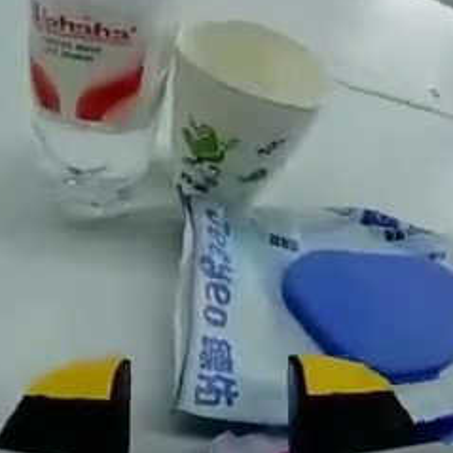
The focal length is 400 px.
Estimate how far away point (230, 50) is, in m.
0.180
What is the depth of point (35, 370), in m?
0.135
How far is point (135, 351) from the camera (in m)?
0.153
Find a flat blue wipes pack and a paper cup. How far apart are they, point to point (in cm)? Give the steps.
Flat blue wipes pack: pixel (368, 309), depth ≈ 17.0 cm
Paper cup: pixel (241, 124), depth ≈ 16.0 cm
Difference in the image plane ≈ 10.3 cm
Depth difference = 17.0 - 16.0 = 1.0 cm
Straight-line distance = √(difference in the image plane² + depth difference²) = √(10.3² + 1.0²) = 10.3 cm
